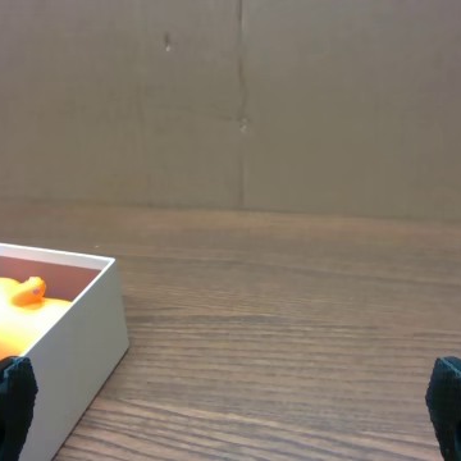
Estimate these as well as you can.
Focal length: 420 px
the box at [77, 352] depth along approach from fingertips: 0.154 meters.
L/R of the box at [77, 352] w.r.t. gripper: Left.
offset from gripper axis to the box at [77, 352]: 0.104 meters to the left and 0.127 meters down.
